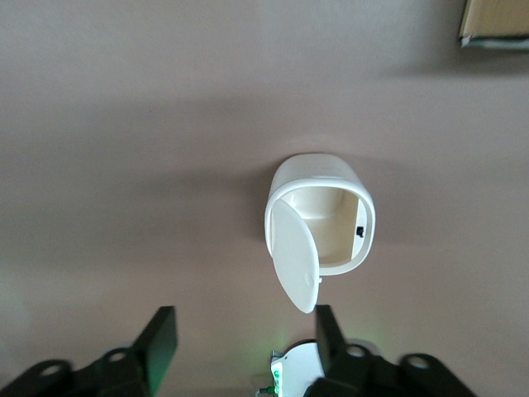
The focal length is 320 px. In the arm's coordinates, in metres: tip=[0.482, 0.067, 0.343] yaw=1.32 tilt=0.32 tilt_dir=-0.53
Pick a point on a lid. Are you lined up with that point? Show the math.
Lid: at (296, 258)
Going straight down, the gripper lands at: (282, 133)
Offset right in the picture ~ 0.023 m
Offset up in the picture ~ -0.094 m
Picture right, in the arm's axes = (cos(yaw), sin(yaw)) = (cos(1.32), sin(1.32)) = (0.248, 0.969)
Picture up, in the arm's axes = (-sin(yaw), cos(yaw)) = (-0.969, 0.248)
Move = offset right * picture right + offset up * picture up = 0.023 * (0.248, 0.969) + (-0.094) * (-0.969, 0.248) = (0.097, -0.001) m
Goal = tip + move = (0.482, 0.067) + (0.097, -0.001) = (0.579, 0.066) m
Length of the move = sqrt(0.097**2 + (-0.001)**2) = 0.097 m
Lined up (within 0.02 m)? 0.097 >= 0.02, so no
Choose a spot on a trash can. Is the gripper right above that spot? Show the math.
Trash can: at (323, 178)
Going straight down, the gripper lands at: (282, 133)
Offset right in the picture ~ 0.054 m
Offset up in the picture ~ -0.024 m
Picture right, in the arm's axes = (cos(yaw), sin(yaw)) = (cos(1.32), sin(1.32)) = (0.248, 0.969)
Picture up, in the arm's axes = (-sin(yaw), cos(yaw)) = (-0.969, 0.248)
Move = offset right * picture right + offset up * picture up = 0.054 * (0.248, 0.969) + (-0.024) * (-0.969, 0.248) = (0.037, 0.046) m
Goal = tip + move = (0.482, 0.067) + (0.037, 0.046) = (0.519, 0.113) m
Length of the move = sqrt(0.037**2 + 0.046**2) = 0.059 m
Lined up (within 0.02 m)? 0.059 >= 0.02, so no
